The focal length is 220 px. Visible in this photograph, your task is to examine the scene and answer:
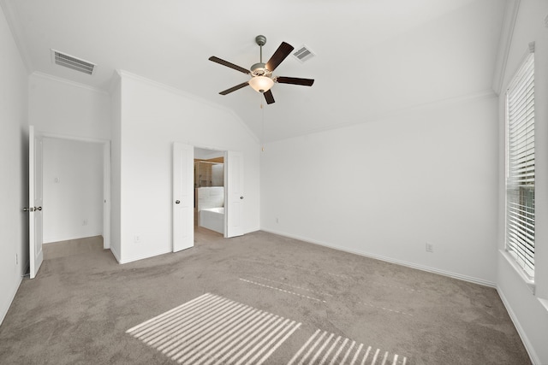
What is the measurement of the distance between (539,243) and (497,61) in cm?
211

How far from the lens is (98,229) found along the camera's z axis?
4992 mm

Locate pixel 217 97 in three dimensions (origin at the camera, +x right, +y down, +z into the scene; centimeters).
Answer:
(-114, -172, 440)

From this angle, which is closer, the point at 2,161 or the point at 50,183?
the point at 2,161

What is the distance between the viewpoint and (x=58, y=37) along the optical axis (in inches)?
104

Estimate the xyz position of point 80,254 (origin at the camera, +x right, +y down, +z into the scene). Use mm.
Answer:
(-3321, 1237, 3725)

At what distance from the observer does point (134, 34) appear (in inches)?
103

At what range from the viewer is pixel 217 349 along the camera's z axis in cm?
166

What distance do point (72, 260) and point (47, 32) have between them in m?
3.18

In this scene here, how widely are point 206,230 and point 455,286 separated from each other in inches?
197

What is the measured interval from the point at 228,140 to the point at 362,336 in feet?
14.0

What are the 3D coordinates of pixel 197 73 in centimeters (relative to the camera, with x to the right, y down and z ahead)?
(-125, -178, 354)

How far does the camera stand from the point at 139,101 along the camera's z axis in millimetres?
3568

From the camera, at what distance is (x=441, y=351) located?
165 centimetres

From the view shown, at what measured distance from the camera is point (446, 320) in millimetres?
2021

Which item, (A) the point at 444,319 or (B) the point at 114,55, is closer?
(A) the point at 444,319

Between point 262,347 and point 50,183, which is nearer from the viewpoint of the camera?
point 262,347

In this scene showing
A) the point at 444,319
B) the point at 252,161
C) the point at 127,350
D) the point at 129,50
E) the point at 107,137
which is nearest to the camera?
the point at 127,350

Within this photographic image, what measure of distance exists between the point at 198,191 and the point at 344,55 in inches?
212

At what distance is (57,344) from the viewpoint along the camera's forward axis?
5.51ft

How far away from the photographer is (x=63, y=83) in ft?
11.7

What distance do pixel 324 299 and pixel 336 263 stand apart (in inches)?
45.3

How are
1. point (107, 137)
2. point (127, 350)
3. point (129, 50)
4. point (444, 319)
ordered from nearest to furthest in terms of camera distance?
1. point (127, 350)
2. point (444, 319)
3. point (129, 50)
4. point (107, 137)
